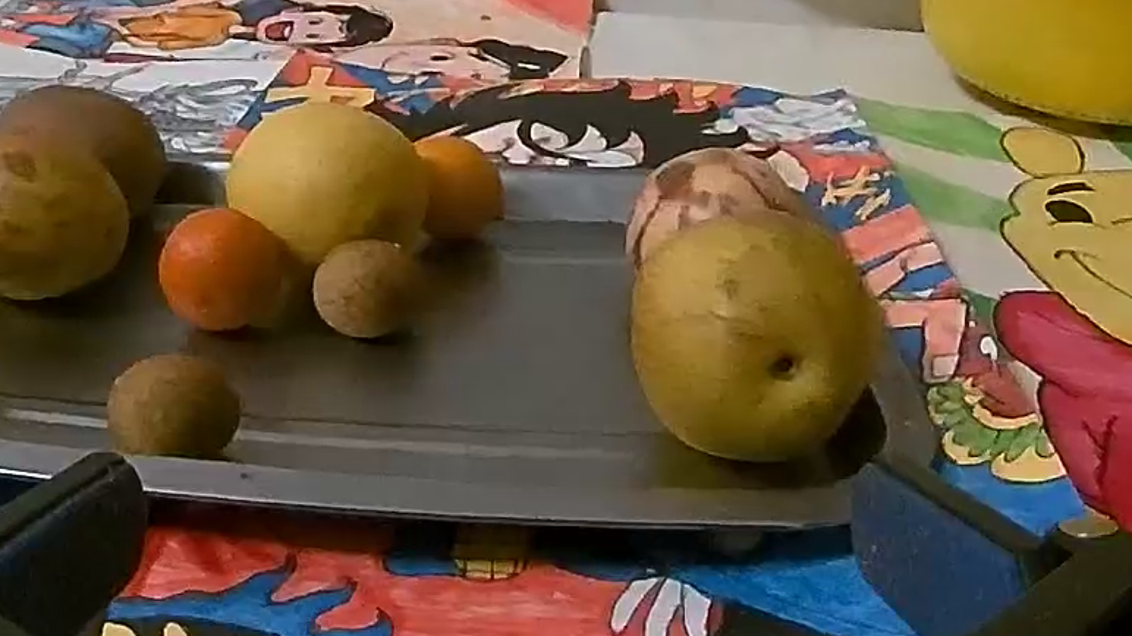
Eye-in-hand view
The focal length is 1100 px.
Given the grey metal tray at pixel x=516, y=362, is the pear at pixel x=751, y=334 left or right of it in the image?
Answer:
right
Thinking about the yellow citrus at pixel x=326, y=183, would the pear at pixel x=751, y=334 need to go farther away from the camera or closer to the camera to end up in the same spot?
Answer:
farther
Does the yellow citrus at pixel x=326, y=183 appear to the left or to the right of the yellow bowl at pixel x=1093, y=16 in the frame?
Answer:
left
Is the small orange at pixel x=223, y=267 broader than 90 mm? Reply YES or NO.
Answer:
NO
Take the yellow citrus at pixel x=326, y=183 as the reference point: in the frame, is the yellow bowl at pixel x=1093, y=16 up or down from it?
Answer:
up
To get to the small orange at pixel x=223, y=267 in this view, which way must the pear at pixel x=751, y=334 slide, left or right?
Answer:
left
